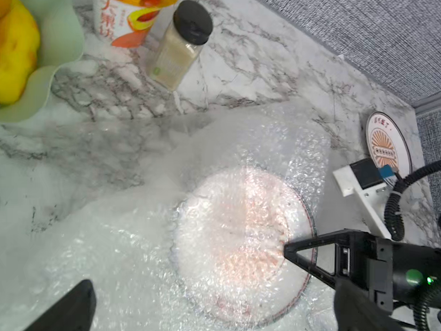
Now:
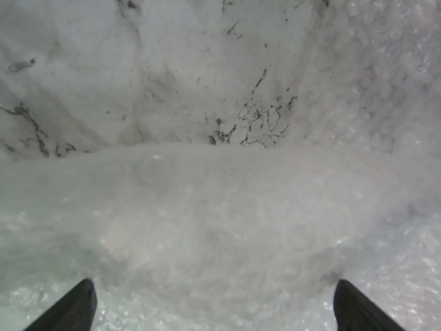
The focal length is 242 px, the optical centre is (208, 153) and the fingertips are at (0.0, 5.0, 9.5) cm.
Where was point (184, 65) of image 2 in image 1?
out of view
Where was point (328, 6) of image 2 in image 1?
[51, 157]
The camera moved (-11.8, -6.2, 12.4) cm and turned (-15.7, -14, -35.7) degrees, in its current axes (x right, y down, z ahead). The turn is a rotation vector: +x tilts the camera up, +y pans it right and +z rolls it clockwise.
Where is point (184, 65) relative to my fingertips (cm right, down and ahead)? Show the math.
Same point in image 1: out of view, so can't triangulate
Depth ≈ 12.1 cm
Right of the camera ≈ -1.2 cm
Down from the camera ≈ -4.1 cm
From the fingertips = (right, down, depth) - fingertips = (-1.2, -4.1, 12.1) - (0.0, 5.0, 9.5) = (-1.2, -9.1, 2.6) cm
Between the fingers? no
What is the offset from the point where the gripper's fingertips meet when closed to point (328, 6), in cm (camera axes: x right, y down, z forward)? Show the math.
Same point in image 1: (51, 157)
Lens distortion: small
Without the rotation = (51, 157) rotated by (15.7, 14, 35.7) degrees = (158, 23)
Shift in x = 158 - 328 = -170 px
Pixels from centre = 158 - 208 = -50 px
Depth = (focal length * move right - pixels from centre * move ahead) / shift = (242 * (-11.8) - (-50) * 12.4) / (-170) = (-2855.6 - (-620)) / (-170) = -2235.6 / (-170) = 13.2 cm
Right of the camera ≈ 6.5 cm
Down from the camera ≈ -7.5 cm
From the fingertips = (right, down, depth) - fingertips = (6.5, -7.5, 13.2) - (0.0, 5.0, 9.5) = (6.5, -12.5, 3.7) cm
Between the fingers? no
